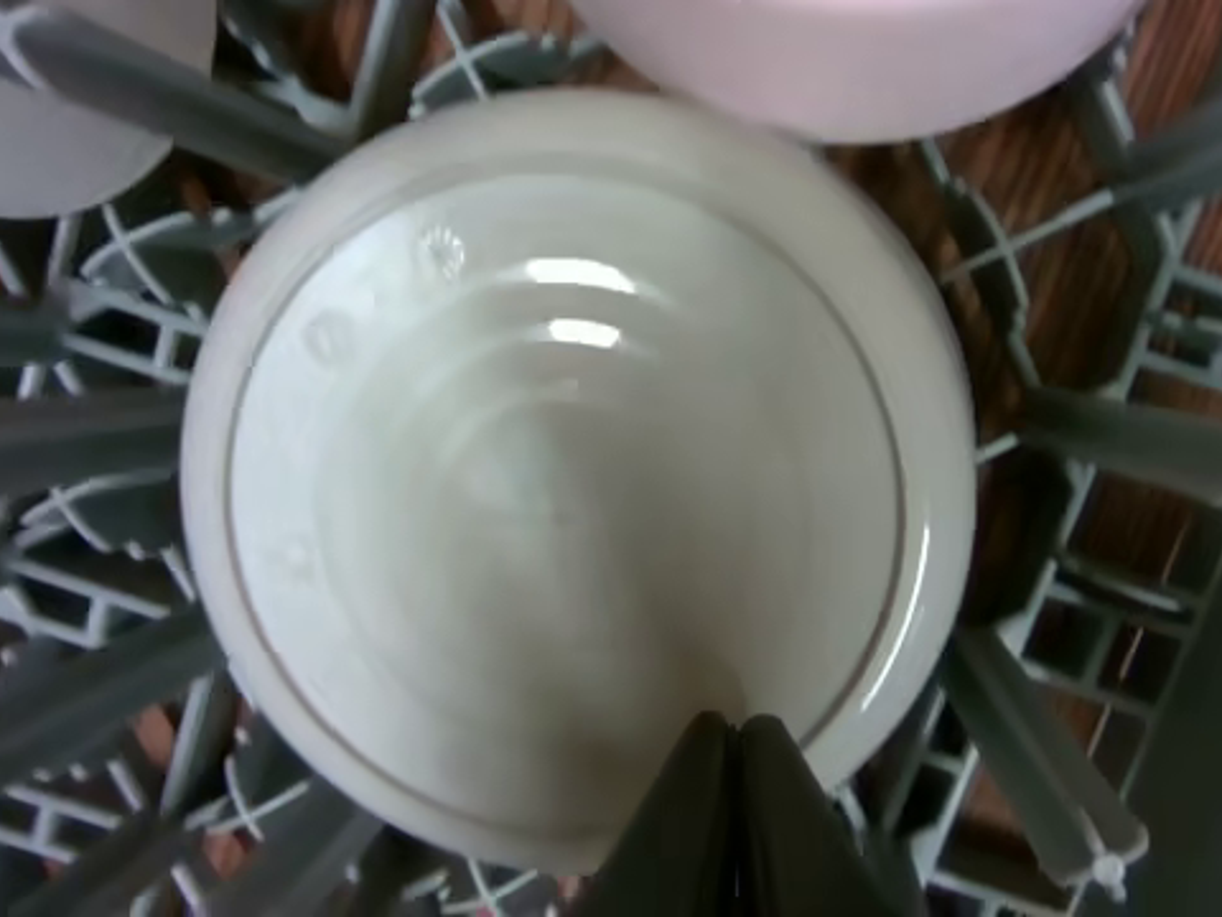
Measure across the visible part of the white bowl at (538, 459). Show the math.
Physical span ≈ 10.4 cm
Edge pixels: (204, 597), (953, 342)
Span in pixels = √((953 - 204)² + (597 - 342)²) = 791 px
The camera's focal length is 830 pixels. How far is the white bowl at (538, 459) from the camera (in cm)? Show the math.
Depth = focal length · physical span / span in pixels = 830 · 10.4 / 791 = 10.9 cm
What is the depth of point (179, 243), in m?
0.165
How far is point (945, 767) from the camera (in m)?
0.183
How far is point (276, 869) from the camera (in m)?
0.133
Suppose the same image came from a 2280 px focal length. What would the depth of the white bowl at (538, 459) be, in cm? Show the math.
Depth = focal length · physical span / span in pixels = 2280 · 10.4 / 791 = 30.0 cm
